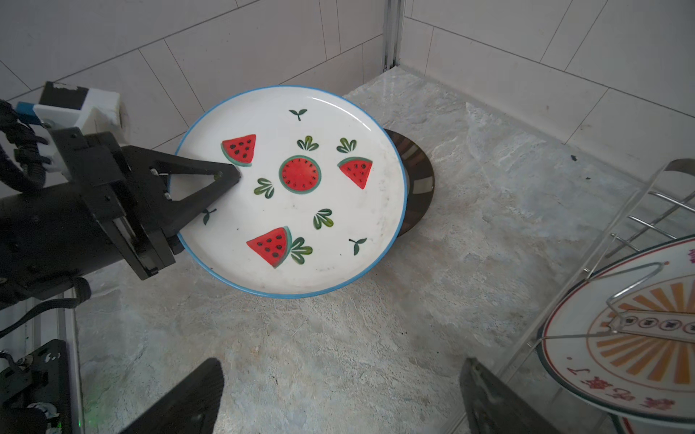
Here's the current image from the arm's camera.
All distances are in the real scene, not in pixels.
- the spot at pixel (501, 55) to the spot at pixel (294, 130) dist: 41 centimetres
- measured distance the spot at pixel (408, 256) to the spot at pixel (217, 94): 42 centimetres
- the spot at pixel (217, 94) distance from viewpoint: 44 centimetres
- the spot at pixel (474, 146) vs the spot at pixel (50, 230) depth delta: 26 centimetres
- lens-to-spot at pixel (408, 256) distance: 32 centimetres
